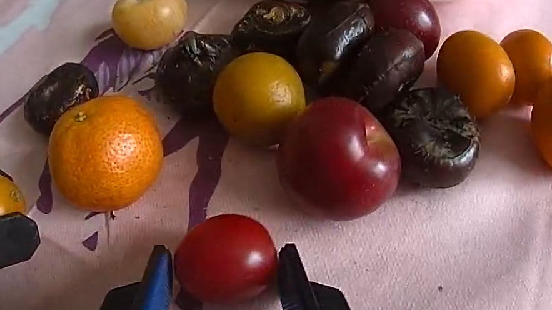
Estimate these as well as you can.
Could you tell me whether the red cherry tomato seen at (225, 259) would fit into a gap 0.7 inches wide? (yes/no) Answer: No
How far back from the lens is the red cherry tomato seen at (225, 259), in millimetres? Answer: About 108 millimetres
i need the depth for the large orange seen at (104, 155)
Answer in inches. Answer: About 5.1 inches
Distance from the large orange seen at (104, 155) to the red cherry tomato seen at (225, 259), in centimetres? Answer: About 5.6 centimetres
